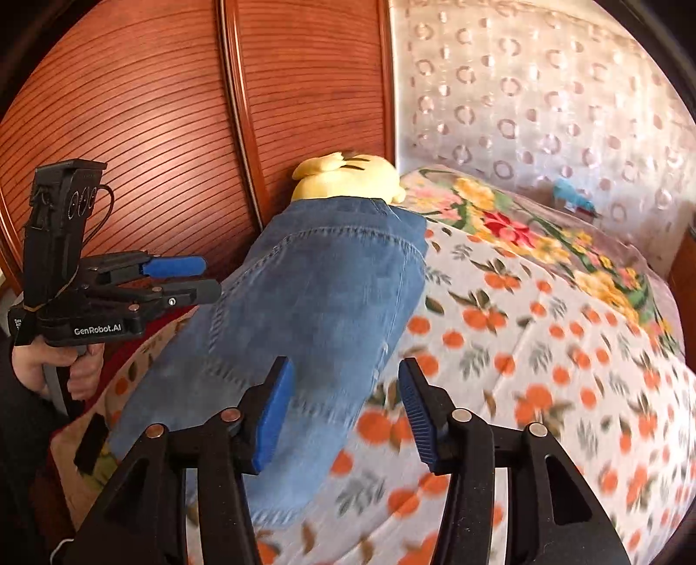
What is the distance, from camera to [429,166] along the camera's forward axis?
1180mm

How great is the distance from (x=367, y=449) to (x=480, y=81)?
1.993m

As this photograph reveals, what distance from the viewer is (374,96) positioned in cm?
85.2

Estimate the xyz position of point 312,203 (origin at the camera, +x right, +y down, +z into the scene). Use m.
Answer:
(-0.033, -0.093, 0.262)

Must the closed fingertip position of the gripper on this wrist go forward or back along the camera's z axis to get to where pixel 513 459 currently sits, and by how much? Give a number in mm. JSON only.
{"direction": "back", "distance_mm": 68}

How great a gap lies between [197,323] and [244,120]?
606mm

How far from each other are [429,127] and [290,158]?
1455 millimetres

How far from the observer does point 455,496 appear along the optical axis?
0.149 ft

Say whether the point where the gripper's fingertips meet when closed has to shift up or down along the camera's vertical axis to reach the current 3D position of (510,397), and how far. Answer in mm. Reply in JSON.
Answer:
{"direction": "down", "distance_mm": 47}

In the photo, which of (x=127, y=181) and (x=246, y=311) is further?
(x=127, y=181)

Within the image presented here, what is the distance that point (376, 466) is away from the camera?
160 mm

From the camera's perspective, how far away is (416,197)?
2.946 ft

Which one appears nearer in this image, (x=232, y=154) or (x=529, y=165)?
(x=232, y=154)

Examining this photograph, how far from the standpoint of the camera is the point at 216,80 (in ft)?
1.482

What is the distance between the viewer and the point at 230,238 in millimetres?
726

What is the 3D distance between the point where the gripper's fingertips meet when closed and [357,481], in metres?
0.093

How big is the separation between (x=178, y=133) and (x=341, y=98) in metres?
0.556

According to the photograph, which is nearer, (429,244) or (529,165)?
(429,244)

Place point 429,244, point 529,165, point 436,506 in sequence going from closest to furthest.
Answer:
1. point 436,506
2. point 429,244
3. point 529,165

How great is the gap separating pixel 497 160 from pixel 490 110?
14.05 inches

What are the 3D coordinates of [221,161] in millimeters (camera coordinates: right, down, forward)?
(-323, -351, 591)

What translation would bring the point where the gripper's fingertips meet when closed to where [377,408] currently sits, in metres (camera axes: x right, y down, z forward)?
(0.023, 0.049, 0.063)

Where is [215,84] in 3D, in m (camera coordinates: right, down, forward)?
(-0.321, -0.522, 0.458)

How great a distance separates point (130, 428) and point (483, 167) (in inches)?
81.79

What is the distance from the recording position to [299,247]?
8.68 inches

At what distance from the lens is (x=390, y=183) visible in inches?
31.19

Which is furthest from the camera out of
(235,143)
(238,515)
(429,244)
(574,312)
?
(235,143)
